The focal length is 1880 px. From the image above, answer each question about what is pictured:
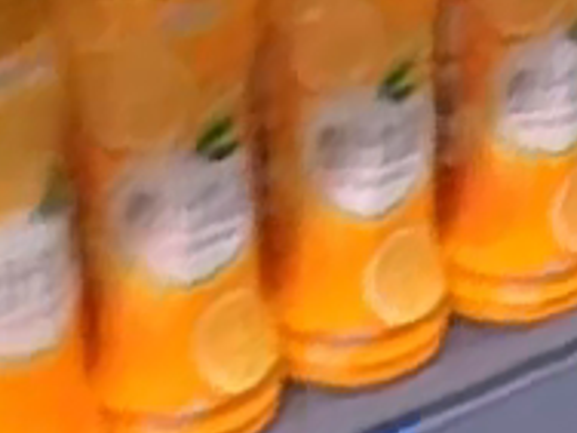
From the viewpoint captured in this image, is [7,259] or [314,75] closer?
[7,259]

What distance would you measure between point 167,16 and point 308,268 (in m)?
0.12

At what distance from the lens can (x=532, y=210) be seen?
2.149ft

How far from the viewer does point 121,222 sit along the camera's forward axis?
57.4 centimetres

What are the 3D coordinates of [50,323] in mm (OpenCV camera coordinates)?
(-68, 30, 552)

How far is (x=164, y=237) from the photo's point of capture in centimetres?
57.9

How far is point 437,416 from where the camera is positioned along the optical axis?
64.1 centimetres

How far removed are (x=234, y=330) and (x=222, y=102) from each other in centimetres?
8.0

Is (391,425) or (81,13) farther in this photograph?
(391,425)

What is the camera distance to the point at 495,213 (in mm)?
659

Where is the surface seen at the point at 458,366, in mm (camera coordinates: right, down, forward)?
(59, 52, 656)

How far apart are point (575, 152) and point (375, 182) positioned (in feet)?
0.26

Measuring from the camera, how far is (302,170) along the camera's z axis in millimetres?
614

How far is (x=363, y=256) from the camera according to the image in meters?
0.62

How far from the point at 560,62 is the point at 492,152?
45 mm

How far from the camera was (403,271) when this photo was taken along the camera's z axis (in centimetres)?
62.9

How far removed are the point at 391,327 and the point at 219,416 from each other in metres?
0.07

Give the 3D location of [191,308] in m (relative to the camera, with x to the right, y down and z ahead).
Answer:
(-0.030, 0.028, 0.594)

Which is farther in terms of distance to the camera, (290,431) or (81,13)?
(290,431)

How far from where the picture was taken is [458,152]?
656mm

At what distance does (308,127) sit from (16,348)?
0.387ft
